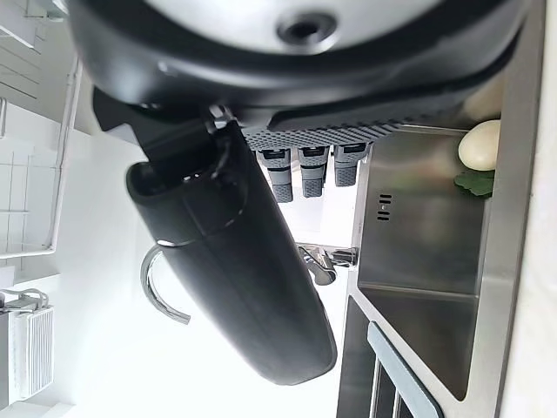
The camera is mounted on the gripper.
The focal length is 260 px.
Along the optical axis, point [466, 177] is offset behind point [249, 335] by 0.343 m.
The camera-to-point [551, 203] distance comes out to 0.120 m.
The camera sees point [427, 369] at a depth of 0.220 m.
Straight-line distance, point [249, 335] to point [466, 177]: 0.474 m.
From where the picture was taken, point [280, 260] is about 0.070 m away.
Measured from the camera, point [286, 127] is 0.067 m away.
